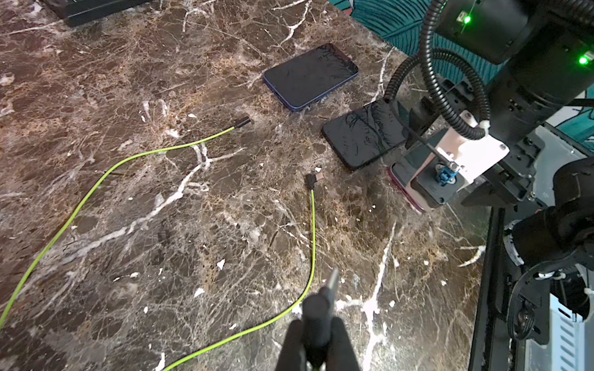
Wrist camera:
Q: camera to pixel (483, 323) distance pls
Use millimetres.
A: 348
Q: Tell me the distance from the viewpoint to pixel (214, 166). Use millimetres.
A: 347
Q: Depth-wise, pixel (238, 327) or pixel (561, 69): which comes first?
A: pixel (561, 69)
